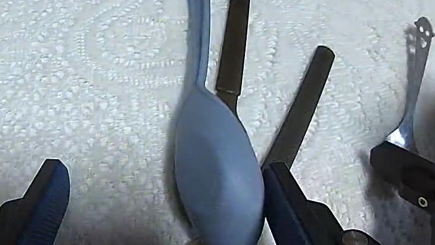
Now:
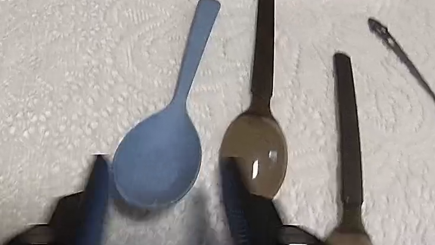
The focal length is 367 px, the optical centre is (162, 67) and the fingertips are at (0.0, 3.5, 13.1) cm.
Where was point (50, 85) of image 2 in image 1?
out of view
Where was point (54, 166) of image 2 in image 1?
out of view
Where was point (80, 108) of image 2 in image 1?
[25, 105]
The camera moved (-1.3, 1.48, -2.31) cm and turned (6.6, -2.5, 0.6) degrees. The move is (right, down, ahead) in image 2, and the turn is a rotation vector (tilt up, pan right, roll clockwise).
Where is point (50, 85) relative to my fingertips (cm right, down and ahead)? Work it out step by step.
In image 1: out of view, so can't triangulate
Depth by eye: about 18.1 cm
Right of the camera: about -5.7 cm
Down from the camera: about 0.9 cm
From the fingertips = (right, down, depth) - fingertips = (-5.7, 0.9, 18.1) - (0.0, 3.5, 13.1) = (-5.7, -2.6, 5.0) cm
Would the fingertips close on that exact spot? no
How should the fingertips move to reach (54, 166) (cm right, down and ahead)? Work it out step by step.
In image 1: out of view, so can't triangulate
Depth by eye: about 15.0 cm
Right of the camera: about -4.7 cm
Down from the camera: about 4.3 cm
From the fingertips = (right, down, depth) - fingertips = (-4.7, 4.3, 15.0) - (0.0, 3.5, 13.1) = (-4.7, 0.8, 1.9) cm
Would the fingertips close on that exact spot? no
